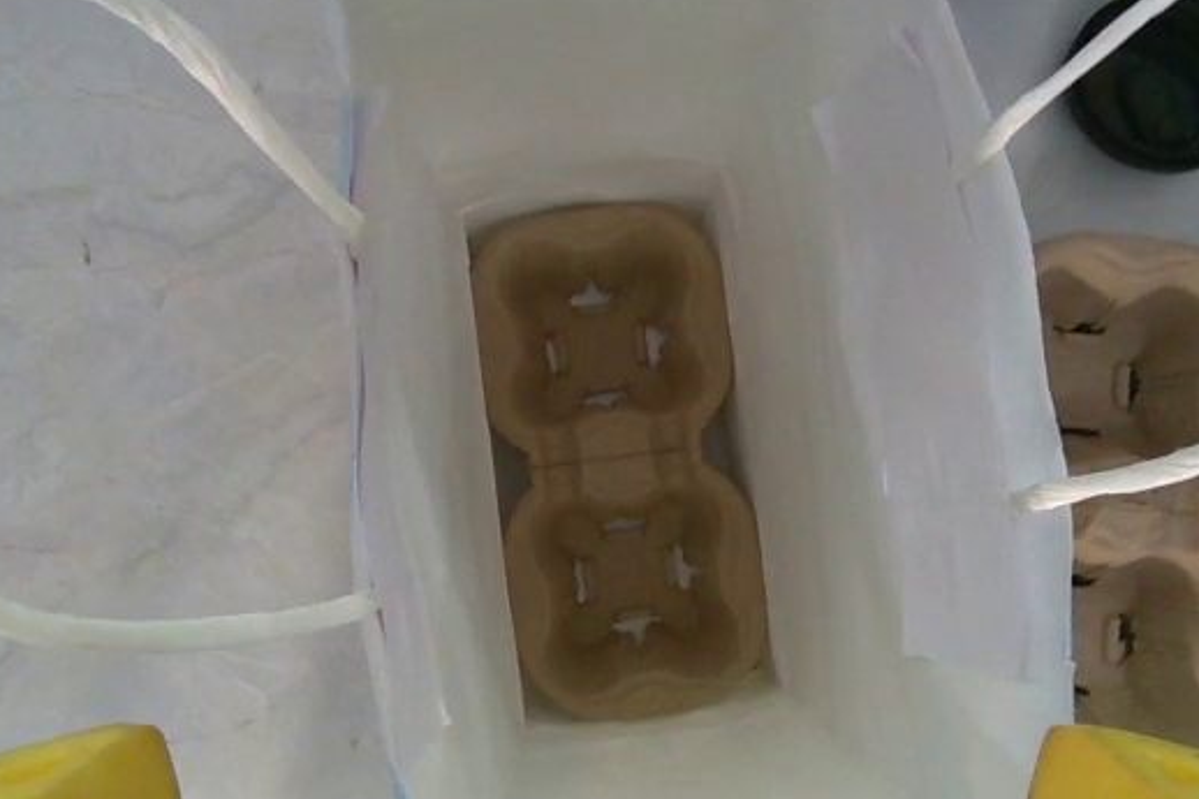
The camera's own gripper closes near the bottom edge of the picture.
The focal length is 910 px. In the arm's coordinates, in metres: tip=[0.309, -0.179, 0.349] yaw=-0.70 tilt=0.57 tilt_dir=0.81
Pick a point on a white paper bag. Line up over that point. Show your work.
White paper bag: at (730, 45)
Where the gripper would land: (571, 595)
Gap right in the picture ≈ 0.042 m
Gap up in the picture ≈ 0.158 m
Picture right, in the arm's axes = (cos(yaw), sin(yaw)) = (cos(-0.70), sin(-0.70)) = (0.765, -0.644)
Picture up, in the arm's axes = (-sin(yaw), cos(yaw)) = (0.644, 0.765)
Move = gap right × picture right + gap up × picture up = 0.042 × (0.765, -0.644) + 0.158 × (0.644, 0.765) = (0.134, 0.094) m
Target = tip + move = (0.309, -0.179) + (0.134, 0.094) = (0.443, -0.085) m
Length of the move = √(0.134² + 0.094²) = 0.164 m
Lined up already (within 0.02 m)? 0.164 ≥ 0.02, so no
